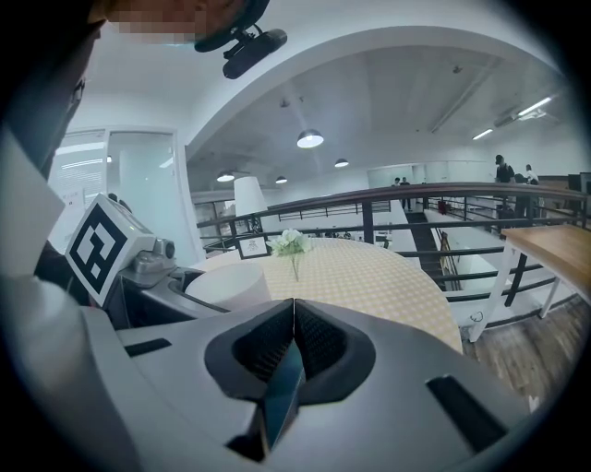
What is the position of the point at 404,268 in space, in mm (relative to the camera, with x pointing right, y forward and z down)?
(309, 330, 100)

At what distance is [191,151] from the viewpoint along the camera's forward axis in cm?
166.3

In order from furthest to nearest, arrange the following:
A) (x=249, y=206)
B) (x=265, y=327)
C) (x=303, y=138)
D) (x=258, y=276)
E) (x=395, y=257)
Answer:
(x=303, y=138) > (x=249, y=206) > (x=395, y=257) > (x=258, y=276) > (x=265, y=327)

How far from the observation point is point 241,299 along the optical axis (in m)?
0.103

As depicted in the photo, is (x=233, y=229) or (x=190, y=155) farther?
(x=190, y=155)

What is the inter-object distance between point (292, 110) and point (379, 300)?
11.786ft

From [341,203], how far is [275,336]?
0.855 metres

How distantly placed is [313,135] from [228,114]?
149.5cm

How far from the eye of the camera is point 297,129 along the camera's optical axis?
320.9 centimetres

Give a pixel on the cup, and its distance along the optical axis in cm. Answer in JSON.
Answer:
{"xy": [227, 284], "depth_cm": 11.7}

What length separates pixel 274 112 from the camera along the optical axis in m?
2.458

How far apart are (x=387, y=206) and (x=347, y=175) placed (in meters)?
1.879

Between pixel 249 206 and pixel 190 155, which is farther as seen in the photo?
pixel 190 155

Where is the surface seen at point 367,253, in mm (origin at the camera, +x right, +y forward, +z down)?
(264, 482, 72)

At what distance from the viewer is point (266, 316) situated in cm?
7.9

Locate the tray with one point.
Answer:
[283,388]

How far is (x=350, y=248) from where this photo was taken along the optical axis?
55.7 cm

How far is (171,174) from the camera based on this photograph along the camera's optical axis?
56.45 inches

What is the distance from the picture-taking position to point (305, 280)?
387 mm
